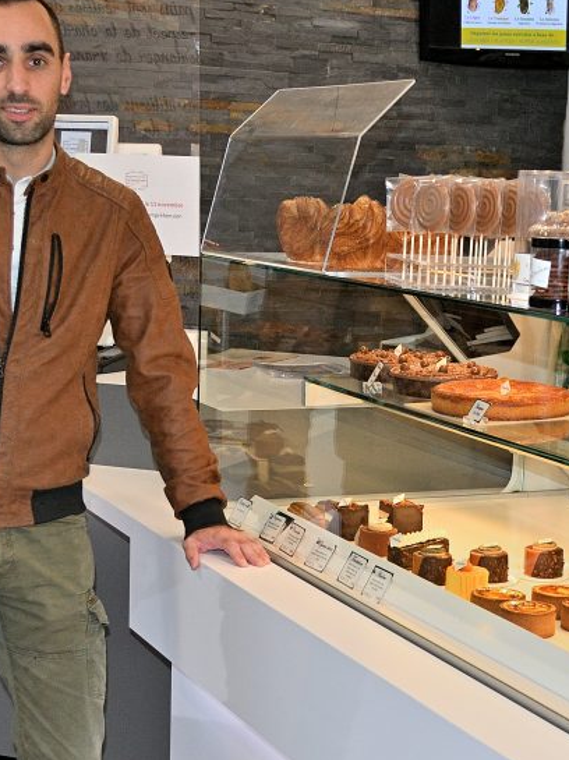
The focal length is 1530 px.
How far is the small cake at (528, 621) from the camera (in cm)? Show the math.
Opposite edges: (501, 604), (556, 631)
True size: about 8.3 cm
Size in pixels = sqrt((556 - 501)^2 + (631 - 604)^2) = 61 px
Distance = focal length * true size / size in pixels = 1530 * 8.3 / 61 = 208.2 cm
